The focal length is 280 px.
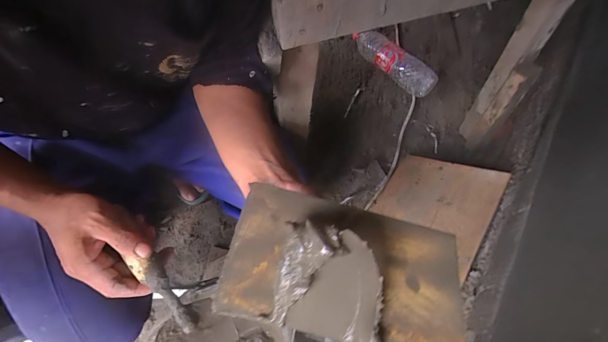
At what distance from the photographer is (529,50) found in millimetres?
607

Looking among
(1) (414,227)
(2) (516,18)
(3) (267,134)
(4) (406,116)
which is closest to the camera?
(1) (414,227)

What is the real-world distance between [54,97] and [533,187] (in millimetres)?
687

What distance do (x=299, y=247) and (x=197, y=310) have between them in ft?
0.817

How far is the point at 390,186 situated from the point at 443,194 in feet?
0.463

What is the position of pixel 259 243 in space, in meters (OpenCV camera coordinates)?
(-0.027, 0.044, 0.174)

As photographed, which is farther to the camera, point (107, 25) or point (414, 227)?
point (107, 25)

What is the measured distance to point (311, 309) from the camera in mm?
151

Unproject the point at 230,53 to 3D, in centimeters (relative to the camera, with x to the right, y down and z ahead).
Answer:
(-8.6, -13.7, 33.2)

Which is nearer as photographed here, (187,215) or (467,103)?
(187,215)

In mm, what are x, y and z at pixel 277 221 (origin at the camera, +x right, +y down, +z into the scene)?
(-17, 32, 181)

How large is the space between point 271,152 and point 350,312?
184mm

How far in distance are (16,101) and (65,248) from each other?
0.149 meters

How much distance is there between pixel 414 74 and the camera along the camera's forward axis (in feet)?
3.006

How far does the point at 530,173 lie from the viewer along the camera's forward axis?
1.788ft

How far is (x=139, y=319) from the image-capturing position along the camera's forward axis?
1.229 feet

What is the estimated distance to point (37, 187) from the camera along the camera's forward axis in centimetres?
30.7

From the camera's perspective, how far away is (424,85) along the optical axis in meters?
0.913

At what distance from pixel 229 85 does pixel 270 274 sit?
242 millimetres

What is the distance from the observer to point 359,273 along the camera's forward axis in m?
0.149

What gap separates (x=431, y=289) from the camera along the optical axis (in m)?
0.179

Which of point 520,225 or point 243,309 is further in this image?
point 520,225

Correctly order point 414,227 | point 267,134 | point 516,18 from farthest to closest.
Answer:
point 516,18
point 267,134
point 414,227
